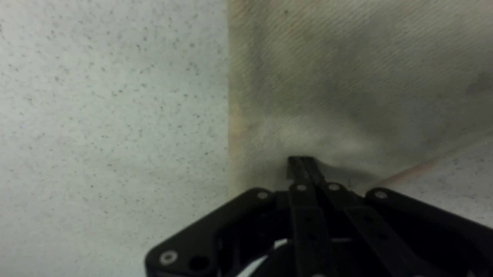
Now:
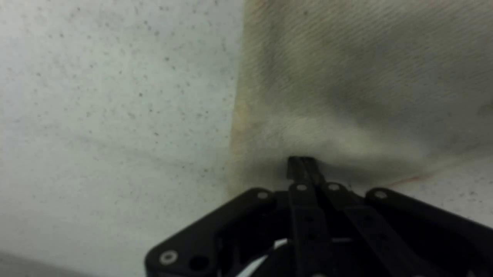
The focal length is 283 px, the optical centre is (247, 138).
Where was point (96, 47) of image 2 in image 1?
[55, 155]
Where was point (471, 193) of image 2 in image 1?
hidden
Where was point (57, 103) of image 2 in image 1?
[24, 188]
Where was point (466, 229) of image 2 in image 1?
on the gripper
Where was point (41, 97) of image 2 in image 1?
[12, 184]
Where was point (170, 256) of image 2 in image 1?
on the gripper
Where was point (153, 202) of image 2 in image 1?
[106, 260]
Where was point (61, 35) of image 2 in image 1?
[29, 147]
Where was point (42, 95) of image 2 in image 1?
[12, 183]
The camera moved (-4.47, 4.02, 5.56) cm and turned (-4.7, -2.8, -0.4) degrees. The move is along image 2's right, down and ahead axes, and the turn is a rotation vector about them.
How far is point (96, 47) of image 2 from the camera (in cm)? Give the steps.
In image 1: (55, 155)
Lens distortion: small
With the camera's turn undone = (55, 155) rotated by (4.7, 2.8, 0.4) degrees = (75, 130)
Disparity in y = 130 − 47 = 83 px
Pixels from centre = 130 − 138 = -8 px
Depth = (focal length × move down − pixels from centre × move ahead) / disparity = (283 × 4.02 − (-8) × 5.56) / 83 = (1137.66 − (-44.48)) / 83 = 1182.14 / 83 = 14.2 cm
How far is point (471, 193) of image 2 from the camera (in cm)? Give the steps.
In image 1: hidden, so can't triangulate
Estimated depth ≈ 17.0 cm
